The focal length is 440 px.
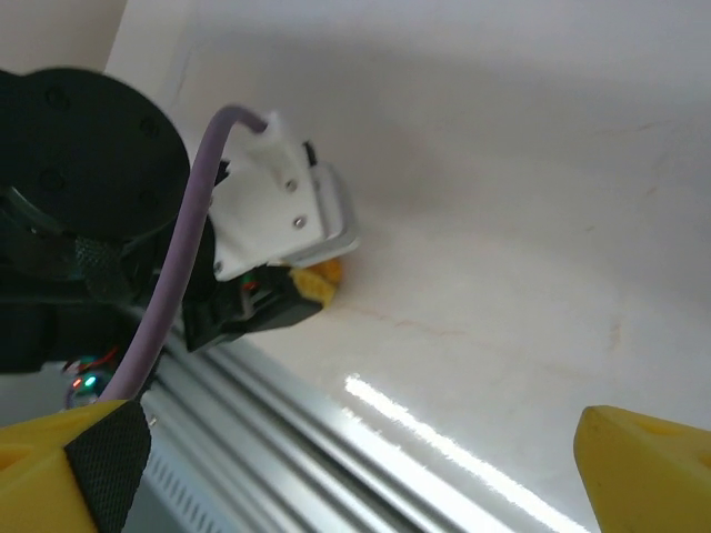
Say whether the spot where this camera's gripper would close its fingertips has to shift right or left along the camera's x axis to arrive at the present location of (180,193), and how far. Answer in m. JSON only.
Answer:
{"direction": "left", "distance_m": 0.061}

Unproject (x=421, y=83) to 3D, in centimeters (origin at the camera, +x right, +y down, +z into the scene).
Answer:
(4.8, -12.8, 30.4)

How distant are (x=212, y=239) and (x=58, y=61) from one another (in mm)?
599

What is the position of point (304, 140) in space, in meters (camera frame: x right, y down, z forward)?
(-0.040, -0.104, 0.360)

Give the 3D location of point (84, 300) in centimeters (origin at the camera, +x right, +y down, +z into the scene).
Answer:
(-12.7, 1.6, 20.4)

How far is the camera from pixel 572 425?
0.736ft

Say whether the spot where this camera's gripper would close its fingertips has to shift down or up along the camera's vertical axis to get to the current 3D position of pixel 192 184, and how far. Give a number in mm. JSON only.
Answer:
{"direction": "up", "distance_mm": 57}

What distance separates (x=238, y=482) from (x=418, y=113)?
1.038ft

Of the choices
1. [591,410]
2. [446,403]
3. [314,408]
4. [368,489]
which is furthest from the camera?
[314,408]

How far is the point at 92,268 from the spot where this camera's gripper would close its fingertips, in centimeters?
10.7

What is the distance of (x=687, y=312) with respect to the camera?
0.204m

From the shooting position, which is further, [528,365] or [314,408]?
[314,408]

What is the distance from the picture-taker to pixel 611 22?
24.0 centimetres

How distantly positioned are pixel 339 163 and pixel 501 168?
125 millimetres

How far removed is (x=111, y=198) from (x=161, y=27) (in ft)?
1.626

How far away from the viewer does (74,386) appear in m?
0.473

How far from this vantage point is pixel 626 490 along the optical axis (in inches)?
3.05

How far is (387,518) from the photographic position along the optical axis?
0.276 metres

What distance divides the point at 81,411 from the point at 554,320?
0.729ft

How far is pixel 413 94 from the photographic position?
306mm

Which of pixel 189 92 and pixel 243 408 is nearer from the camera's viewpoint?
pixel 243 408

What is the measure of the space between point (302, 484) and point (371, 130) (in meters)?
0.264

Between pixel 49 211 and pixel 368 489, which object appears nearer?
pixel 49 211

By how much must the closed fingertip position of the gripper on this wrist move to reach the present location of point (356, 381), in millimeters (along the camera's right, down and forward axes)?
(0, 45, 207)

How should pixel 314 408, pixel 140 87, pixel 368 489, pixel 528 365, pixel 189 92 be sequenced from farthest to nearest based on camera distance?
pixel 140 87
pixel 189 92
pixel 314 408
pixel 368 489
pixel 528 365

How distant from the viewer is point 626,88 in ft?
0.761

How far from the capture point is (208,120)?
0.440m
